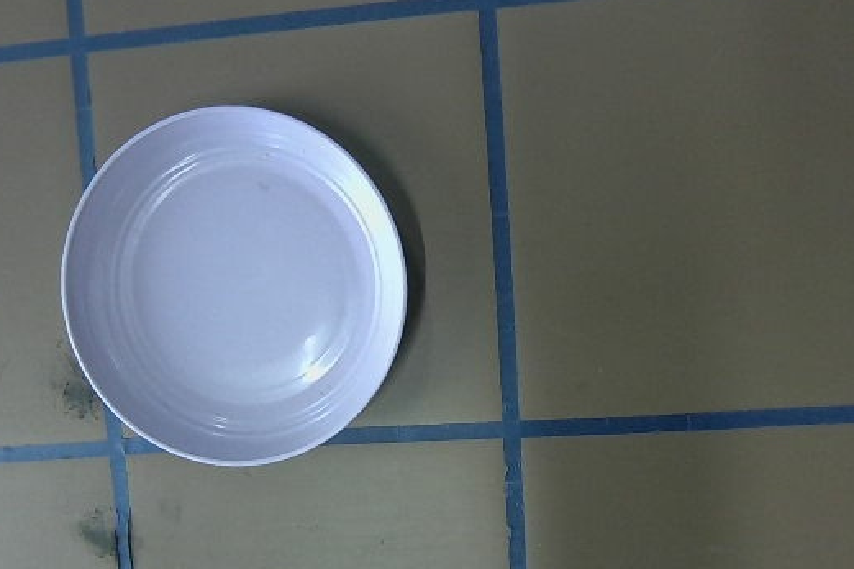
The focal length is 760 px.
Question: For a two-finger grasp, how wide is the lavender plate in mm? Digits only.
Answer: 197

